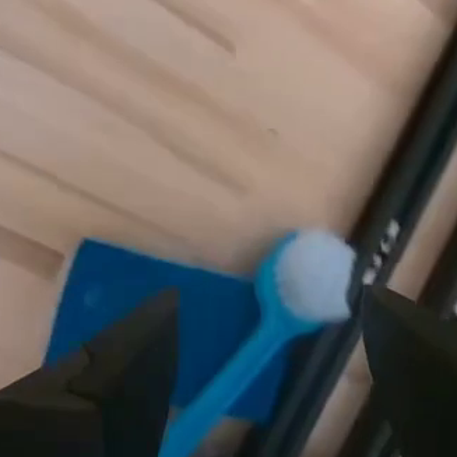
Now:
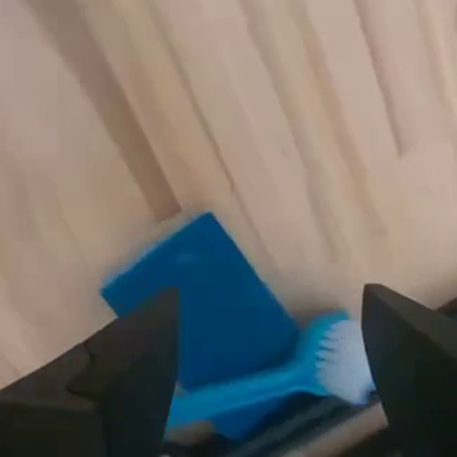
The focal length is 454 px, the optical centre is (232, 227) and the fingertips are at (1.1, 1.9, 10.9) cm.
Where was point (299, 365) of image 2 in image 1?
[269, 314]
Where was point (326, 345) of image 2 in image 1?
[282, 278]
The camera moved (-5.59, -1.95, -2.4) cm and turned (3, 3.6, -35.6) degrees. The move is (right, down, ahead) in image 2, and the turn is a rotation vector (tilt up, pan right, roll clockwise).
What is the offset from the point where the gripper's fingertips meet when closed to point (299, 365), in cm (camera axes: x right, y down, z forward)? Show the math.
Same point in image 1: (269, 314)
Lens distortion: small
Without the rotation = (269, 314) rotated by (-3, -3.6, 35.6) degrees = (177, 334)
Disparity in x = 177 - 299 = -122 px
Pixels from centre = 177 - 232 = -55 px
Depth = (focal length * move right - pixels from centre * move ahead) / disparity = (454 * (-5.59) - (-55) * (-2.4)) / (-122) = (-2537.86 - 132) / (-122) = -2669.86 / (-122) = 21.9 cm
Right of the camera = (x - centre x) * depth / focal length = (299 - 232) * 21.9 / 454 = 3.2 cm
Down from the camera = (y - centre y) * depth / focal length = (365 - 227) * 21.9 / 454 = 6.7 cm
Offset = (right, down, depth) - fingertips = (3.2, 6.7, 21.9) - (1.1, 1.9, 10.9) = (2.1, 4.8, 11.0) cm
Would the fingertips close on that exact spot? no
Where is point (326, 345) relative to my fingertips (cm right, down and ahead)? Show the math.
Same point in image 1: (282, 278)
Lens distortion: small
Without the rotation = (282, 278) rotated by (-3, -3.6, 35.6) degrees = (209, 312)
Disparity in x = 209 - 326 = -117 px
Pixels from centre = 209 - 232 = -23 px
Depth = (focal length * move right - pixels from centre * move ahead) / disparity = (454 * (-5.59) - (-23) * (-2.4)) / (-117) = (-2537.86 - 55.2) / (-117) = -2593.06 / (-117) = 22.2 cm
Right of the camera = (x - centre x) * depth / focal length = (326 - 232) * 22.2 / 454 = 4.6 cm
Down from the camera = (y - centre y) * depth / focal length = (345 - 227) * 22.2 / 454 = 5.8 cm
Offset = (right, down, depth) - fingertips = (4.6, 5.8, 22.2) - (1.1, 1.9, 10.9) = (3.5, 3.9, 11.3) cm
Would the fingertips close on that exact spot? no
